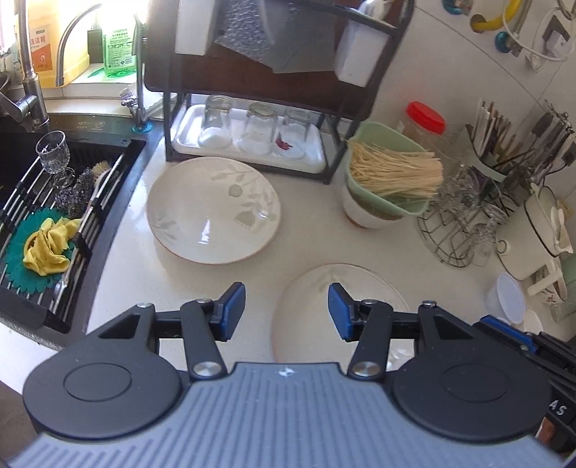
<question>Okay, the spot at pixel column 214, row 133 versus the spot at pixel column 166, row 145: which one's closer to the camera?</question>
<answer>the spot at pixel column 166, row 145</answer>
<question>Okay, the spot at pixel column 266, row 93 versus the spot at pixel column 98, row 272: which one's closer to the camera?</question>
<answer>the spot at pixel column 98, row 272</answer>
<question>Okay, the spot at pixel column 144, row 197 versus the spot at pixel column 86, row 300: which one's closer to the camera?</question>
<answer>the spot at pixel column 86, row 300</answer>
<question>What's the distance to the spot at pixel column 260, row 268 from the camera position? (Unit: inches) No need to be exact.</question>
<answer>approx. 14 inches</answer>
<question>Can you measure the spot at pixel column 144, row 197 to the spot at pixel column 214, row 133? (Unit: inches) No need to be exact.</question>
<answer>approx. 7 inches</answer>
